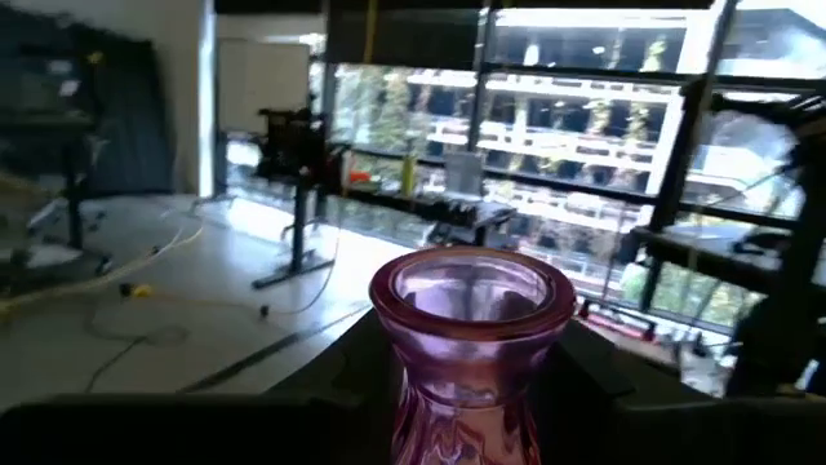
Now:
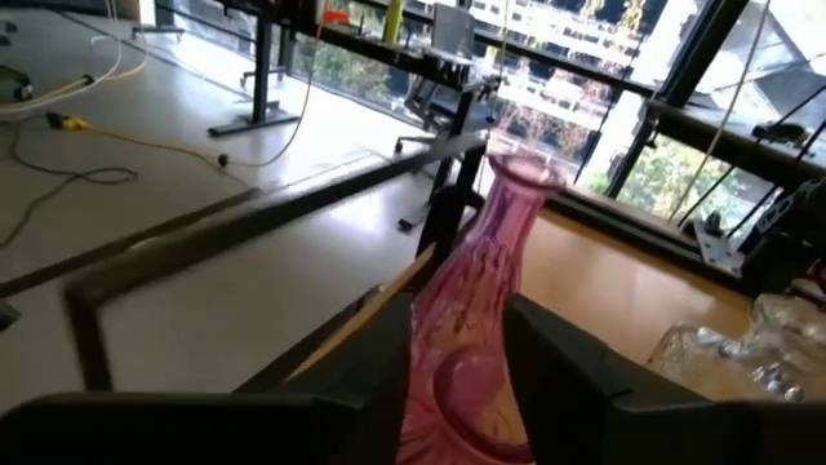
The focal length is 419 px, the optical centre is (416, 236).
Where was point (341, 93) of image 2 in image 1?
[370, 234]
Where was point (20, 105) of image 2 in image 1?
[98, 280]
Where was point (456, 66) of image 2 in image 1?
[464, 208]
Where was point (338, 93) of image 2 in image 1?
[367, 234]
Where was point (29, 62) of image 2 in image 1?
[110, 242]
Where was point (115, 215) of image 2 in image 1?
[168, 373]
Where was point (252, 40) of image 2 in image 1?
[293, 198]
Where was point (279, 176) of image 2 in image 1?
[315, 319]
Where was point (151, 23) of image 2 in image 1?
[208, 195]
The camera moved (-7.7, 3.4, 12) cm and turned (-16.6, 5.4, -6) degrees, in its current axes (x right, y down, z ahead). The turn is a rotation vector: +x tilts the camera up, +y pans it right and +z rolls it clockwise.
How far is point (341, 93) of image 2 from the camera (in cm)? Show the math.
Match in image 1: (370, 234)
Lens distortion: small
With the camera's turn undone = (370, 234) rotated by (16.6, -5.4, 6) degrees = (333, 101)
Shift in x = 333 − 341 = -8 px, too small to triangulate
Estimated depth ≈ 347.9 cm
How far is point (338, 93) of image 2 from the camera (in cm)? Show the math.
Match in image 1: (367, 234)
Lens distortion: small
With the camera's turn undone = (367, 234) rotated by (16.6, -5.4, 6) degrees = (330, 100)
Shift in x = 330 − 338 = -8 px, too small to triangulate
Estimated depth ≈ 350.9 cm
